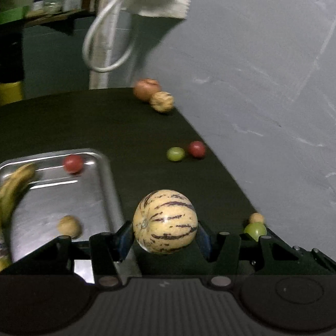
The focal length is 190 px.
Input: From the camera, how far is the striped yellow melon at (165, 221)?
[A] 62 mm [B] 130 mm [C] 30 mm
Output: [B]
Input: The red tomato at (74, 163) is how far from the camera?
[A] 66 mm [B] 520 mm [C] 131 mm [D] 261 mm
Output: [D]
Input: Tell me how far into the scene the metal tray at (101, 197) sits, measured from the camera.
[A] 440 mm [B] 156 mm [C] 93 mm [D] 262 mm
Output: [D]
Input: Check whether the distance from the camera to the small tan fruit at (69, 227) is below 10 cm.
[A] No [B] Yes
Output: [A]
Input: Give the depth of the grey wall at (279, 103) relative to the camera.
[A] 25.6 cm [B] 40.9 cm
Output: [A]
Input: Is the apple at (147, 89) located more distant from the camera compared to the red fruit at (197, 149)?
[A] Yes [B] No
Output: [A]
